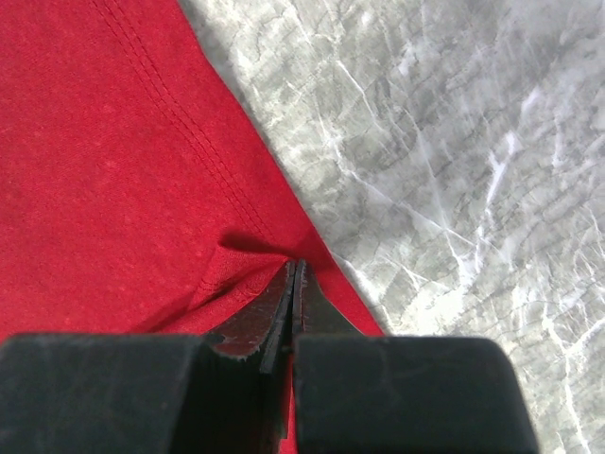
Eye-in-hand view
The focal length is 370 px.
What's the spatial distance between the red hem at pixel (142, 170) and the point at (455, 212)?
about 12.3 centimetres
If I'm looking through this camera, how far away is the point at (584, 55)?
about 11.8 centimetres
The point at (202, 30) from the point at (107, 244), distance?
about 9.9 centimetres
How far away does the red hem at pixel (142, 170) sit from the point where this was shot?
about 14.3 centimetres
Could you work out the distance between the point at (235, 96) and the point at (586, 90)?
about 11.9 centimetres
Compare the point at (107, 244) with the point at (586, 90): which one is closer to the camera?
the point at (586, 90)
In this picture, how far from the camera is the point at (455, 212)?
about 14.5 centimetres
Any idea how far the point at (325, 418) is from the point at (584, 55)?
about 14.3 centimetres
